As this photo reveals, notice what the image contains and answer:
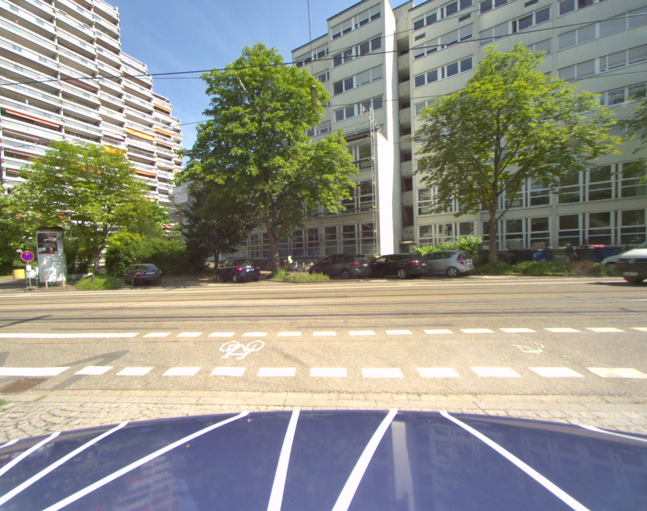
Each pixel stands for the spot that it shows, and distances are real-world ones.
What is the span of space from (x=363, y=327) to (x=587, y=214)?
28904 millimetres

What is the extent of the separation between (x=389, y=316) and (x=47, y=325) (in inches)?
368

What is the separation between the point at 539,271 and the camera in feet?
53.9

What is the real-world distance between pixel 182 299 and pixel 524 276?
58.0 feet

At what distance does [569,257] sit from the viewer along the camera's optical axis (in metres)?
21.7

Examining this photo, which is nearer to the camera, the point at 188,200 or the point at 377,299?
the point at 377,299

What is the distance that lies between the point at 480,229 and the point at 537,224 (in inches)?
233

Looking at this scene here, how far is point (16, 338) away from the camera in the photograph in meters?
5.99

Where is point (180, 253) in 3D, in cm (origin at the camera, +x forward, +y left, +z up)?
(2394, 1256, 21)

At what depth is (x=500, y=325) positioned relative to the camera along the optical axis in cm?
667

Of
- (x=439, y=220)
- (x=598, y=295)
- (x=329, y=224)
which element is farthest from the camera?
(x=439, y=220)

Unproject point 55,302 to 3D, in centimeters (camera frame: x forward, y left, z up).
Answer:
(1137, 1173, -206)

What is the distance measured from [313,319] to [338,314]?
0.83 metres

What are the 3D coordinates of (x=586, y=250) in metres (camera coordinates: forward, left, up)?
(22.58, -18.59, 0.29)

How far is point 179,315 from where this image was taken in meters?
8.12

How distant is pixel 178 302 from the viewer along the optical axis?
10.5 m

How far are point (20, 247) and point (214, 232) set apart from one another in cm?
2877

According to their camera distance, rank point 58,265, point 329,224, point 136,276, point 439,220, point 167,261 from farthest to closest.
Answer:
point 439,220, point 329,224, point 167,261, point 58,265, point 136,276

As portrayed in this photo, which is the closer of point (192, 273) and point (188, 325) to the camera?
point (188, 325)

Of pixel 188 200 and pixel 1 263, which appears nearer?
pixel 188 200

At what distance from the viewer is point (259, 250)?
1233 inches

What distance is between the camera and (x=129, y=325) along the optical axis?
7.01m

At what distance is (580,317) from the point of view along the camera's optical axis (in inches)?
288
